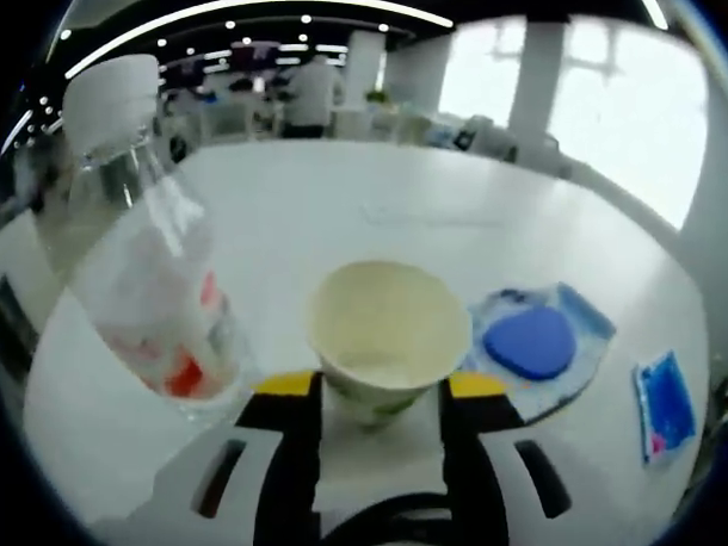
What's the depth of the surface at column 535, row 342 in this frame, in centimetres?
17.7
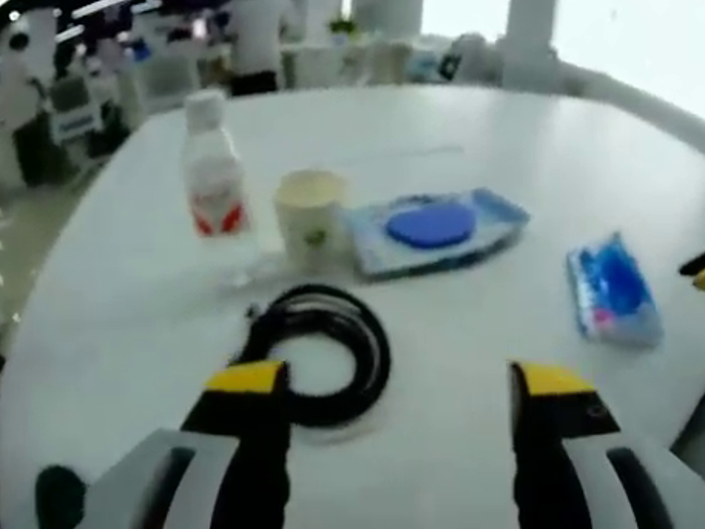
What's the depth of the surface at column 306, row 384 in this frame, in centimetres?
22.7
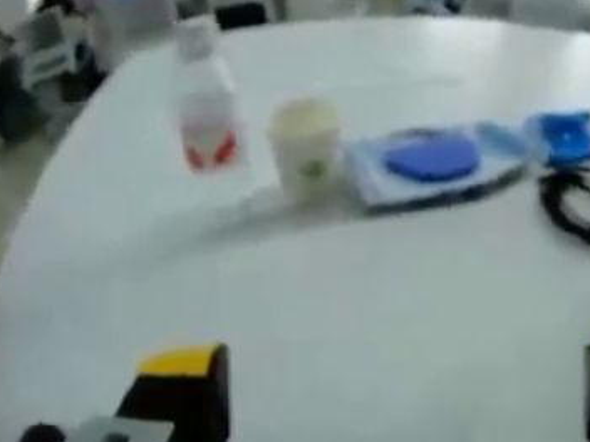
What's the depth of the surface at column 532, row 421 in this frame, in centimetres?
15.6
